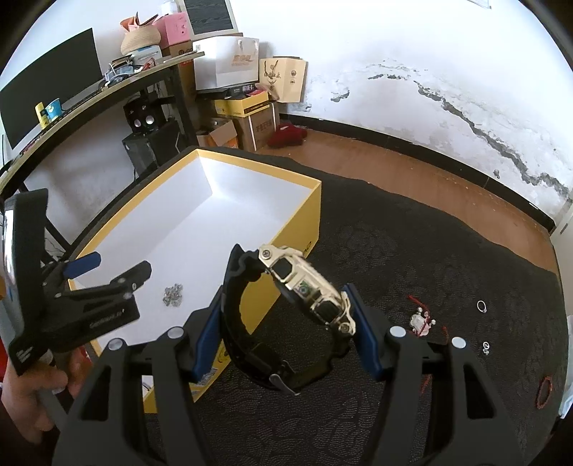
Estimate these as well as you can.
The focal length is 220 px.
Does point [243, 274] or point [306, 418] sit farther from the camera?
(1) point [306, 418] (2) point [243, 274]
1
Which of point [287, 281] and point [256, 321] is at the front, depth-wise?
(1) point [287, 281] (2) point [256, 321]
1
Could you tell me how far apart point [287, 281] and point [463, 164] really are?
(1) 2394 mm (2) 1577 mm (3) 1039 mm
2
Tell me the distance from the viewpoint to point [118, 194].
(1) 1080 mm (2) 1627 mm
1
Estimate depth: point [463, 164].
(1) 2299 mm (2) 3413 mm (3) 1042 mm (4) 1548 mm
3
